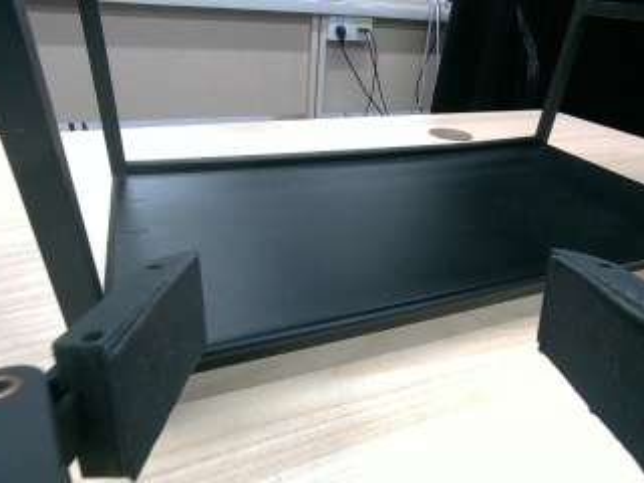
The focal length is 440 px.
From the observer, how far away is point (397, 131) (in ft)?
1.352

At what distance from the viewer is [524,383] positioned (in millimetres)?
149

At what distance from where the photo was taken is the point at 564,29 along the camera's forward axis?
1.101m

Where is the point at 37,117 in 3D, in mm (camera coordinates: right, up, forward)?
(-58, 25, 91)

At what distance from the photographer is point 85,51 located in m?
1.201

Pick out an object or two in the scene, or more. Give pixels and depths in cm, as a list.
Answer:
- black rack (363, 220): 23.0 cm

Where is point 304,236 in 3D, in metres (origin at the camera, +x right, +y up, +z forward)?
(-0.008, 0.002, 0.212)

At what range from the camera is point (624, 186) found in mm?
293

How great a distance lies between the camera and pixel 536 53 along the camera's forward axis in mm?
1167

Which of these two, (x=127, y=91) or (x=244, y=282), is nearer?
(x=244, y=282)

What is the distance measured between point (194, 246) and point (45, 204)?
0.102 metres

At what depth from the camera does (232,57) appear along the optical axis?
132.9cm

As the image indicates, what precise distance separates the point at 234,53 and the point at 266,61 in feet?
0.334

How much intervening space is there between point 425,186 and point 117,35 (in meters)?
1.235

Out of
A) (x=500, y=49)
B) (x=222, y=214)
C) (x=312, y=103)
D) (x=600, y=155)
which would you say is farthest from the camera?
(x=312, y=103)

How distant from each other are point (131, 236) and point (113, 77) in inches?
49.33

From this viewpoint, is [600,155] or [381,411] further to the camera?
[600,155]

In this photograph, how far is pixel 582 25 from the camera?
318mm
